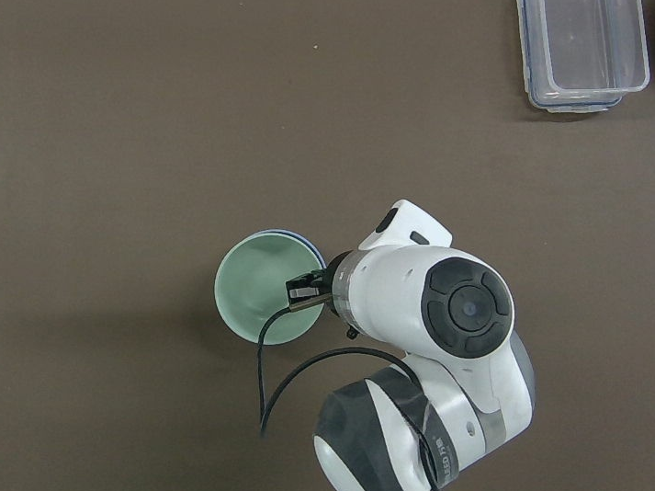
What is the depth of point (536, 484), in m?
0.818
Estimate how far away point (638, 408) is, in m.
0.831
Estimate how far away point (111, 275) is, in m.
0.850
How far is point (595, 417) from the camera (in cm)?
82.7
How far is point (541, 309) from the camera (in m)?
0.842
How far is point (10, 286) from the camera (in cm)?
84.4
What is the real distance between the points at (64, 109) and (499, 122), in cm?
60.6
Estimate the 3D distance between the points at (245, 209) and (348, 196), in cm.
14.2
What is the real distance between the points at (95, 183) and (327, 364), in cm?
40.2
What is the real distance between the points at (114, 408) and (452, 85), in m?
0.639
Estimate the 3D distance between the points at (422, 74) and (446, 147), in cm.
10.8
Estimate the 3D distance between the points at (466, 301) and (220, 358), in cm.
46.9
